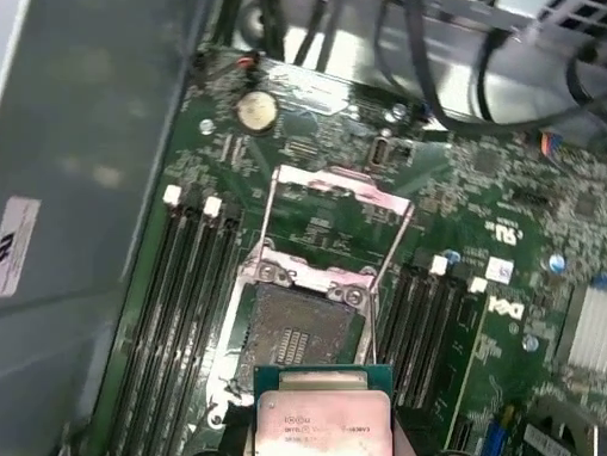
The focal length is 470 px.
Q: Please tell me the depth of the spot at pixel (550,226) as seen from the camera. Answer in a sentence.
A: The distance between the lens and the spot at pixel (550,226) is 252 mm.
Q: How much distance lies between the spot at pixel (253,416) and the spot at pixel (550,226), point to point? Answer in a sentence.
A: The segment joining the spot at pixel (253,416) and the spot at pixel (550,226) has a length of 192 mm.
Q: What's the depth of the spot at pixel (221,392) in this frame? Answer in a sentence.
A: Measured from the camera, the spot at pixel (221,392) is 242 mm away.
